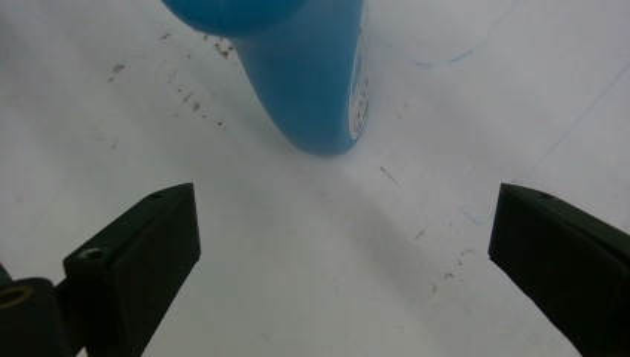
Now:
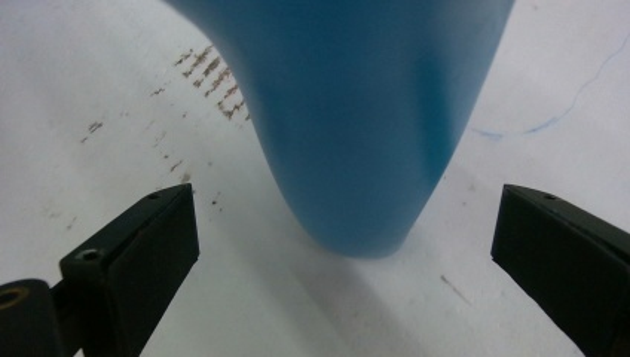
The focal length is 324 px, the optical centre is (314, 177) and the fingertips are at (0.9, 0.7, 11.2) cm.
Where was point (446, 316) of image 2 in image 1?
[382, 192]
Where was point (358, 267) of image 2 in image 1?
[324, 163]
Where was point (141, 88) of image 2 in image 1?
[151, 33]
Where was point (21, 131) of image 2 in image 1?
[58, 74]
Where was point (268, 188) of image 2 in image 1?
[259, 112]
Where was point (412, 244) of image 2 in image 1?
[361, 146]
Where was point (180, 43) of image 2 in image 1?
out of view
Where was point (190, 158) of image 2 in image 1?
[198, 90]
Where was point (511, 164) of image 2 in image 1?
[437, 88]
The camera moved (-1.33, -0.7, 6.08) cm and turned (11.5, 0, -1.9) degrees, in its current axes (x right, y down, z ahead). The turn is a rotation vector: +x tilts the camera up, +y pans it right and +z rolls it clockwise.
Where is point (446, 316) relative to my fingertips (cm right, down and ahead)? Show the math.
In image 1: (382, 192)
Lens distortion: small
With the camera's turn undone = (382, 192) rotated by (-11.5, 0, 1.9) degrees = (382, 261)
Parallax in x = 382 - 446 = -64 px
Pixels from centre = 382 - 314 = 68 px
Depth = (focal length * move right - pixels from centre * move ahead) / parallax = (324 * (-1.33) - 68 * 6.08) / (-64) = (-430.92 - 413.44) / (-64) = -844.36 / (-64) = 13.2 cm
Right of the camera = (x - centre x) * depth / focal length = (446 - 314) * 13.2 / 324 = 5.4 cm
Down from the camera = (y - centre y) * depth / focal length = (316 - 177) * 13.2 / 324 = 5.7 cm
From the fingertips = (right, down, depth) - fingertips = (5.4, 5.7, 13.2) - (0.9, 0.7, 11.2) = (4.5, 5.0, 2.0) cm
If I closed now, would that point be between the fingertips? no
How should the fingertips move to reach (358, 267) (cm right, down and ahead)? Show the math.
In image 1: (324, 163)
Lens distortion: small
With the camera's turn undone = (324, 163) rotated by (-11.5, 0, 1.9) degrees = (323, 229)
Parallax in y = 229 - 267 = -38 px
Pixels from centre = 229 - 177 = 52 px
Depth = (focal length * move down - pixels from centre * move ahead) / parallax = (324 * (-0.7) - 52 * 6.08) / (-38) = (-226.8 - 316.16) / (-38) = -542.96 / (-38) = 14.3 cm
Right of the camera = (x - centre x) * depth / focal length = (358 - 314) * 14.3 / 324 = 1.9 cm
Down from the camera = (y - centre y) * depth / focal length = (267 - 177) * 14.3 / 324 = 4.0 cm
From the fingertips = (right, down, depth) - fingertips = (1.9, 4.0, 14.3) - (0.9, 0.7, 11.2) = (1.0, 3.3, 3.1) cm
If I closed now, would that point be between the fingertips? no
